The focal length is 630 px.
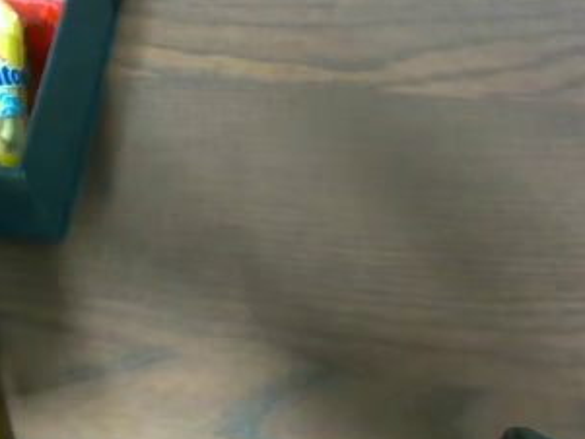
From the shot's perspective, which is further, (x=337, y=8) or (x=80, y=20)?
(x=337, y=8)

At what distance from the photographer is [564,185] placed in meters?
0.391

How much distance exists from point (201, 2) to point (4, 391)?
0.282 meters

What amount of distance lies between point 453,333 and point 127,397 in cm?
17.2

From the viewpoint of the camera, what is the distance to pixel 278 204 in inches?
14.44

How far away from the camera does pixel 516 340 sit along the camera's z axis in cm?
34.6

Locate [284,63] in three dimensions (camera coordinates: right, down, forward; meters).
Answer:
(-0.007, -0.100, 0.414)

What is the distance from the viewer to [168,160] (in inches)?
14.69

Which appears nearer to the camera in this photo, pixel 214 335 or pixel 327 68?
pixel 214 335

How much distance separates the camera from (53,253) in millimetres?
338

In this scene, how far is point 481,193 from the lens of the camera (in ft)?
1.260

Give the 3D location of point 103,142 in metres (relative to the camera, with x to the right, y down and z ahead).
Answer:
(-0.115, -0.047, 0.374)

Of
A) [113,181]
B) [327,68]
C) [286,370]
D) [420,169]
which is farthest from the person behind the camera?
[327,68]

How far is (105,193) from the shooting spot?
1.176ft

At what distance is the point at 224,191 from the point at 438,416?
0.540 feet

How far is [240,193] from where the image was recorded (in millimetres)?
368

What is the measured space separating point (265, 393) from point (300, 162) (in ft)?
0.453

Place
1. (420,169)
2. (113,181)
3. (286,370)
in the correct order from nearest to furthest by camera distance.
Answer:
(286,370), (113,181), (420,169)

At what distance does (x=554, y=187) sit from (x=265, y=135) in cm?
16.7

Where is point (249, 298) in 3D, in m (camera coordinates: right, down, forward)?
(-0.024, 0.042, 0.340)

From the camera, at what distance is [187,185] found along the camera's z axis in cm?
36.7

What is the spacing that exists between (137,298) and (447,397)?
16.6 centimetres

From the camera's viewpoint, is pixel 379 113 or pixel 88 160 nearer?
pixel 88 160
